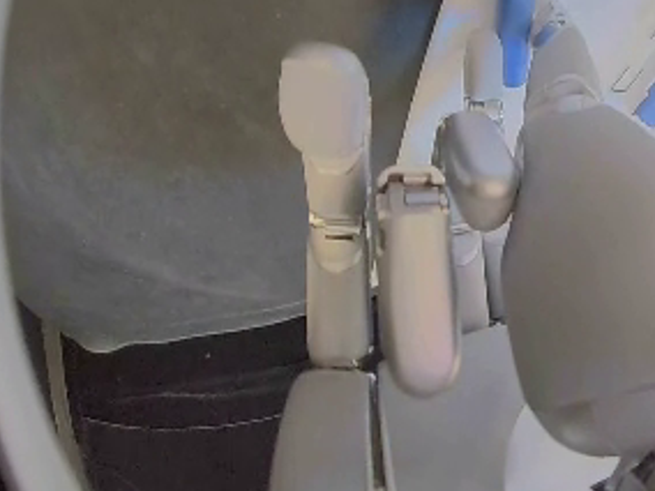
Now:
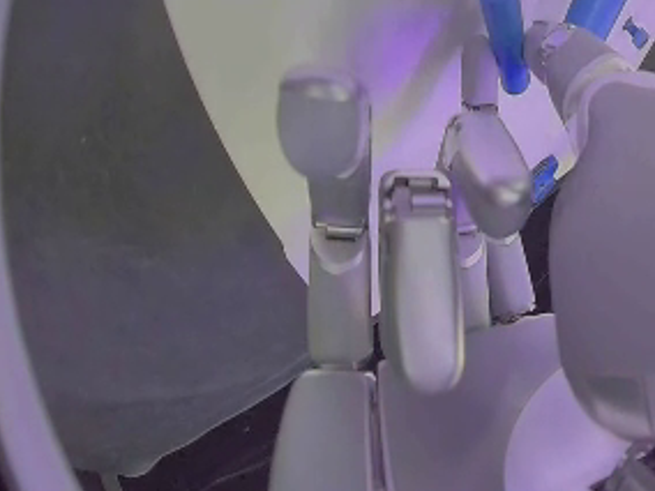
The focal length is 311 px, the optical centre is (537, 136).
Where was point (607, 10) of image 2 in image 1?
out of view
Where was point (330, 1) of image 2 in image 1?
out of view
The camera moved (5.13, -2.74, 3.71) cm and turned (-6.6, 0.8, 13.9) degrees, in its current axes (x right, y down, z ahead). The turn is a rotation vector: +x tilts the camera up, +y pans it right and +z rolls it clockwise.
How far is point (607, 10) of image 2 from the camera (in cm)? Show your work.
In image 1: out of view, so can't triangulate
Depth by eye ≈ 14.1 cm
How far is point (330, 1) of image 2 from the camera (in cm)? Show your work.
In image 1: out of view, so can't triangulate
Depth by eye ≈ 7.8 cm
